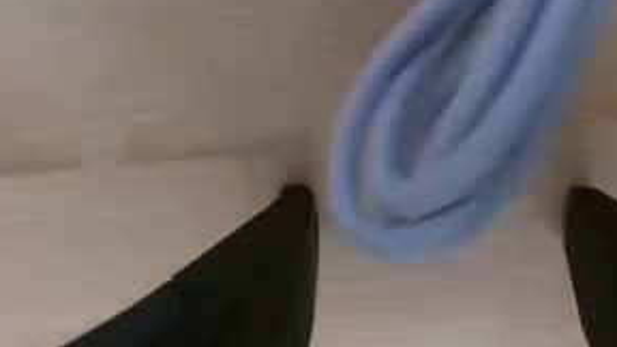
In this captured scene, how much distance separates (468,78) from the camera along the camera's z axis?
85 millimetres

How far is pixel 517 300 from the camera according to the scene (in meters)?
0.105

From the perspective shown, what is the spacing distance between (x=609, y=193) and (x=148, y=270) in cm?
6.8

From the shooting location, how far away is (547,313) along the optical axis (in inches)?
4.17

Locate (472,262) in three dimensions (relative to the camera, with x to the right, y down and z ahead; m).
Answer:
(0.024, 0.013, 0.102)

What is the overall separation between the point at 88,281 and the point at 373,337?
0.044 m

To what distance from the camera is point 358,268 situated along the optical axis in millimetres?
104

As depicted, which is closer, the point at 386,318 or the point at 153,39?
the point at 153,39

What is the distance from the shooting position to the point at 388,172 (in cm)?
9.3

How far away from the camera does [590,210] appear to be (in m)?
0.092

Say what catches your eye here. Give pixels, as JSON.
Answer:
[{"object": "whitish cable", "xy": [508, 37]}]

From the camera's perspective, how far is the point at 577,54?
0.083 m

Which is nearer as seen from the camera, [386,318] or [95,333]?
[95,333]

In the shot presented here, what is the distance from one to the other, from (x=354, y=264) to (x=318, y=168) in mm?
17

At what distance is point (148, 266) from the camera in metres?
0.107

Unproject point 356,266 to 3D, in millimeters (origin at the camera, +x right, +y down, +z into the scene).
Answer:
(7, 14, 104)

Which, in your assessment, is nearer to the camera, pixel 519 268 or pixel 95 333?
pixel 95 333
